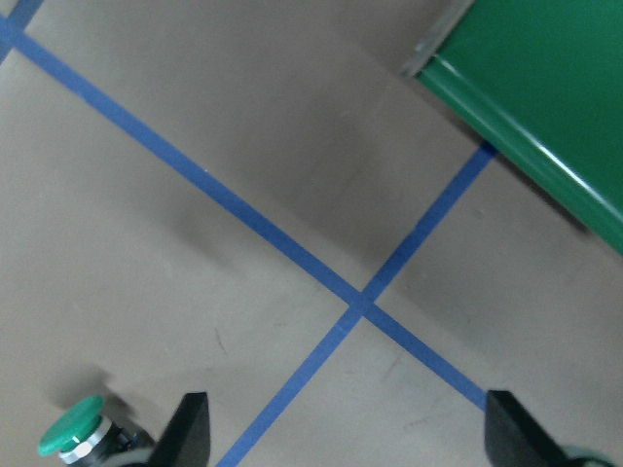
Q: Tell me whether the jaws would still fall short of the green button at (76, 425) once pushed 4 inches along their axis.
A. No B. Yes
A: A
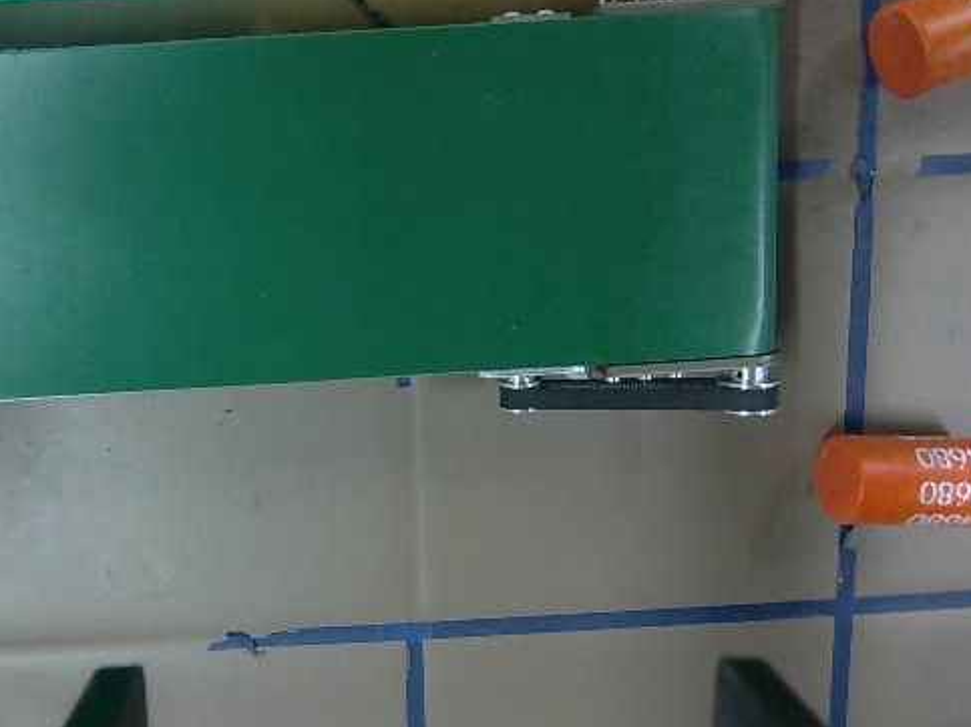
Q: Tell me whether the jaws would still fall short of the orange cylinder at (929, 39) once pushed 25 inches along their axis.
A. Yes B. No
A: B
